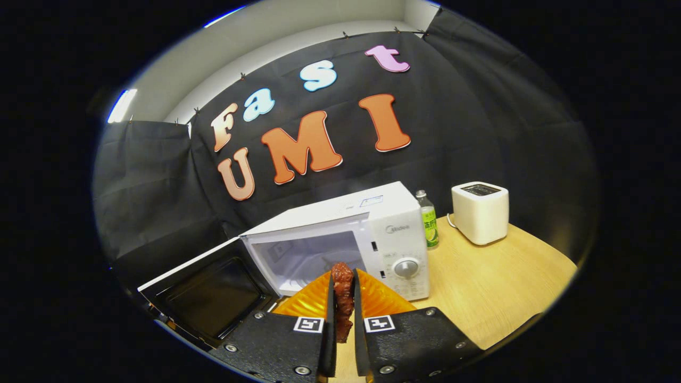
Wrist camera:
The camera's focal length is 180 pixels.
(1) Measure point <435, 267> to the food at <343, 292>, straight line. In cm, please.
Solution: roughly 39.4 centimetres
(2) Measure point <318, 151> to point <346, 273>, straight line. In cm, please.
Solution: roughly 66.0 centimetres
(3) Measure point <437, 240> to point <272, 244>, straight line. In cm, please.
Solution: roughly 51.4 centimetres
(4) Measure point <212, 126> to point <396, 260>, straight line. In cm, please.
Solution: roughly 118.7 centimetres
